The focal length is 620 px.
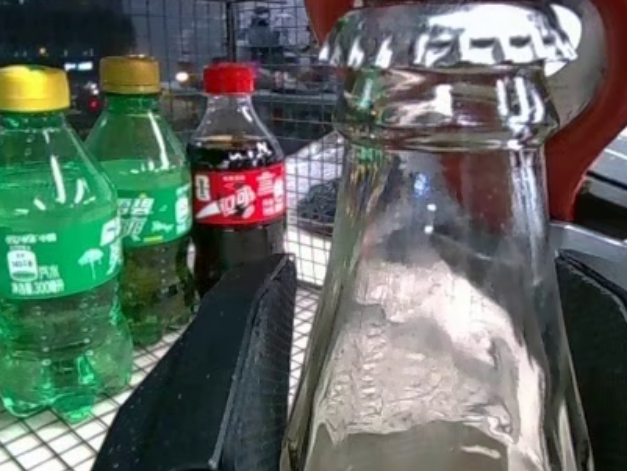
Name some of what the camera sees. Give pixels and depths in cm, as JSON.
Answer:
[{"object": "metal cap", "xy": [438, 35], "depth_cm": 7.1}]

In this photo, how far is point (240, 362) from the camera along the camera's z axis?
0.243 ft

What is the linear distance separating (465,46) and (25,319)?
10.76 inches

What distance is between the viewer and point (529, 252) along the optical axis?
8.1 cm

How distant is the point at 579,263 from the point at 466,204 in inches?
0.93

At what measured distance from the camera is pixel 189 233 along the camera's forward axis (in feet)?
1.26

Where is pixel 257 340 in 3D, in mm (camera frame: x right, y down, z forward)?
(-7, 14, 82)

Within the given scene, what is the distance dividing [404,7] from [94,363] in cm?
28.9

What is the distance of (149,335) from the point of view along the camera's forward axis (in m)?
0.38

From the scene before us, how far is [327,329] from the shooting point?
0.09m

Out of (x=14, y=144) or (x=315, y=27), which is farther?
(x=14, y=144)

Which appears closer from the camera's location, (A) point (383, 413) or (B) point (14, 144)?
(A) point (383, 413)

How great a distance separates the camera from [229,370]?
0.236 ft

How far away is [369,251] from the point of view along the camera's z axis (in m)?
0.09

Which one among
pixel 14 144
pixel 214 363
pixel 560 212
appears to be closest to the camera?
pixel 214 363

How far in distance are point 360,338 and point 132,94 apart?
0.963 feet

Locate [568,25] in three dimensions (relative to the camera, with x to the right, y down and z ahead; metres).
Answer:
(0.033, -0.027, 0.076)

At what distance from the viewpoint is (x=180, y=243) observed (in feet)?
1.23
